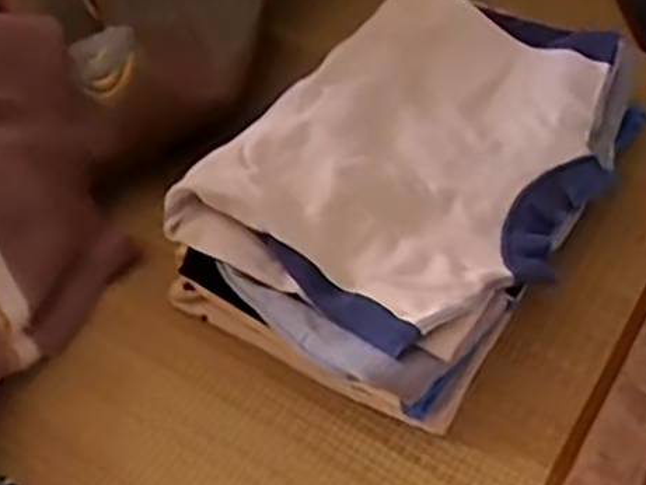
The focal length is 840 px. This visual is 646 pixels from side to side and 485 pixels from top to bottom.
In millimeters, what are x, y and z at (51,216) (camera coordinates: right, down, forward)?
(-184, -17, 583)

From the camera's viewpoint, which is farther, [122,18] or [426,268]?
[122,18]

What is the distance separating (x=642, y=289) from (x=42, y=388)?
40.7 cm

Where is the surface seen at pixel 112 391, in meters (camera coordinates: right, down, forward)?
(-0.130, 0.093, 0.530)

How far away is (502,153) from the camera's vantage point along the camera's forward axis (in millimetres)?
586

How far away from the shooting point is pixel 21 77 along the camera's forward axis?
0.63 m

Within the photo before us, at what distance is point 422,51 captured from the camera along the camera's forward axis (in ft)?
2.13

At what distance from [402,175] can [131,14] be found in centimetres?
28.9

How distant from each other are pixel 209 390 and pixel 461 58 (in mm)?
315

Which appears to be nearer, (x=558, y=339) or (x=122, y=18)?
(x=558, y=339)

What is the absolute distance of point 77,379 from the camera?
0.54 meters

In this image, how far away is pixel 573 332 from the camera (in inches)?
21.96

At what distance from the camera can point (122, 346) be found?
21.94 inches

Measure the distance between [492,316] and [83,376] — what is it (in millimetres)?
262

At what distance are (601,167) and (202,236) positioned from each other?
11.44 inches

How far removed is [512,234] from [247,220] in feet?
0.57

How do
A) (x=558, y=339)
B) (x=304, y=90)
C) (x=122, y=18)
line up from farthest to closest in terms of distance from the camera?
(x=122, y=18)
(x=304, y=90)
(x=558, y=339)

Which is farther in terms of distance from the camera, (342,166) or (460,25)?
(460,25)

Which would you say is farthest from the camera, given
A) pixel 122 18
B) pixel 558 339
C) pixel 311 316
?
pixel 122 18

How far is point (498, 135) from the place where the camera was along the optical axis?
0.59m

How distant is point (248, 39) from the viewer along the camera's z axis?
29.39 inches

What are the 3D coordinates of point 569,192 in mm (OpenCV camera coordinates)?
(174, -35, 578)

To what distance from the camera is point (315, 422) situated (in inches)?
20.12
